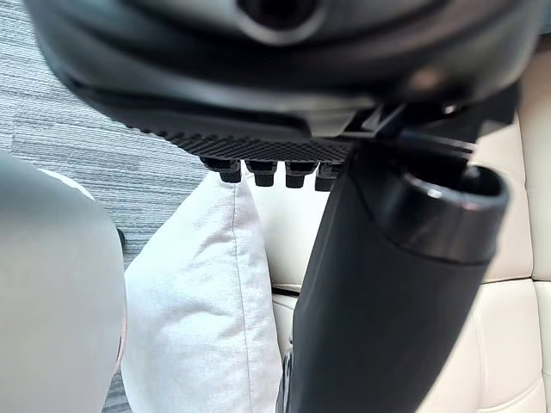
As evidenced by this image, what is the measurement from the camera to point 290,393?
0.081 meters

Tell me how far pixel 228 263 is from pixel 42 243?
0.520 ft

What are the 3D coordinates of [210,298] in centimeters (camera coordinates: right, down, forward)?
(-8.1, 8.3, 27.3)

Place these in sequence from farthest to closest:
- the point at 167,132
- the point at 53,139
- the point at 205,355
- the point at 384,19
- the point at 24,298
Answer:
the point at 53,139 > the point at 205,355 > the point at 24,298 > the point at 167,132 > the point at 384,19

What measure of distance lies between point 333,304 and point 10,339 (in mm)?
153

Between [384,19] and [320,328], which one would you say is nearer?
[384,19]

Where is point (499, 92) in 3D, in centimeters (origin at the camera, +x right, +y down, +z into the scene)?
(4.0, -2.4, 4.8)

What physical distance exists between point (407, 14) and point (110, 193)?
699mm

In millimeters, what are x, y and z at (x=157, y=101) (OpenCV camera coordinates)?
(-25, -23, 50)

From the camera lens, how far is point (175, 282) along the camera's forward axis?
287 mm

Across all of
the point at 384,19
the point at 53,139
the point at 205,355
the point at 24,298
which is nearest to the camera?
the point at 384,19

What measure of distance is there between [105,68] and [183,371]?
12.00 inches

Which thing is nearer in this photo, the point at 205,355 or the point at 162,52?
the point at 162,52

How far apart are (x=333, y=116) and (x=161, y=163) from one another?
0.682m

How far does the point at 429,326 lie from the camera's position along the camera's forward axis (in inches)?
2.07

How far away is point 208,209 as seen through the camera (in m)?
0.282

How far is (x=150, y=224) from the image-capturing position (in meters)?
0.623

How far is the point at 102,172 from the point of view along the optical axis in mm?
588

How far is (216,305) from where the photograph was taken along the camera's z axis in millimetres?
271

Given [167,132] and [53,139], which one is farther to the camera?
[53,139]

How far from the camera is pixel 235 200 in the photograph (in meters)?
0.279

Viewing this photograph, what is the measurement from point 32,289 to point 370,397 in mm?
164

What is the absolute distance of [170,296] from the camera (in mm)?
289
